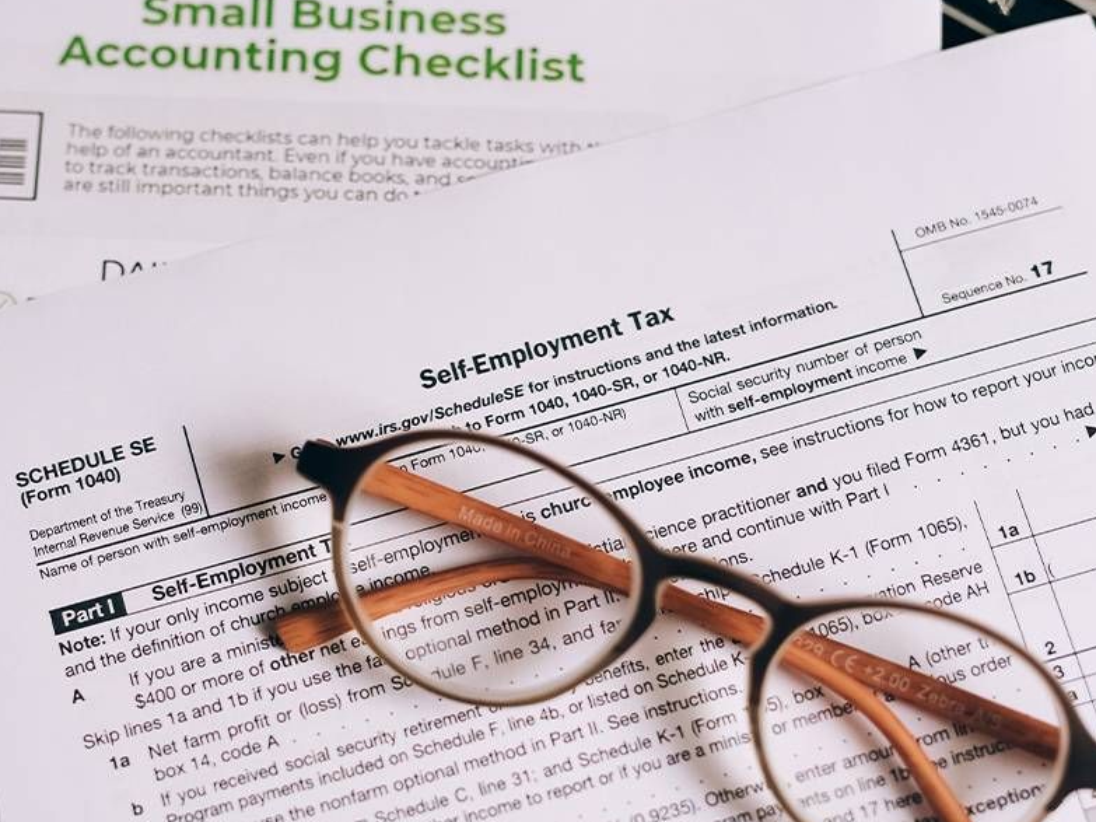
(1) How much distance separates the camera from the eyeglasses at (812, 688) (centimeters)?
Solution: 26.1 centimeters
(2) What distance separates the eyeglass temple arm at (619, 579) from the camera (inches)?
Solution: 10.3 inches
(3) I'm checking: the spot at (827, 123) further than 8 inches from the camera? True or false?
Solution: True
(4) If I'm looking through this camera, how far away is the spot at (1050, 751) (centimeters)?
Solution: 25.4 centimeters
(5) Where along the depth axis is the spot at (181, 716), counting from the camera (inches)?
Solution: 10.4 inches
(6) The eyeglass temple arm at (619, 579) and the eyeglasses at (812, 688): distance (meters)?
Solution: 0.036 meters
